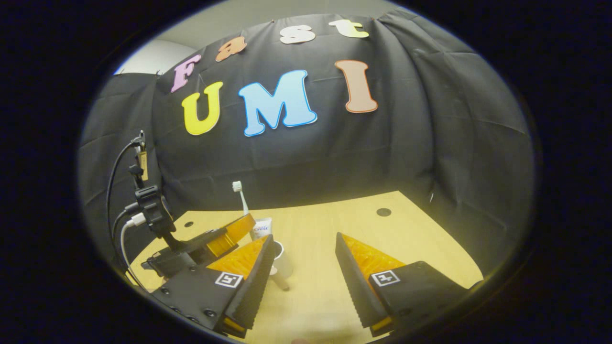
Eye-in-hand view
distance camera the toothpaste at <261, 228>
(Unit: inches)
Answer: 11.3 in
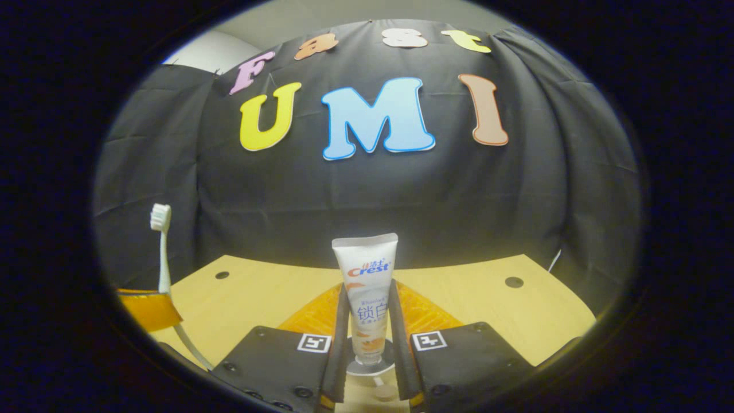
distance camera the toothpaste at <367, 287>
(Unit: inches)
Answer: 4.5 in
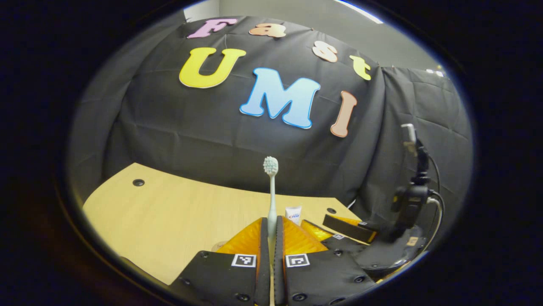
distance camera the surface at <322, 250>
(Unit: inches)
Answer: 2.7 in
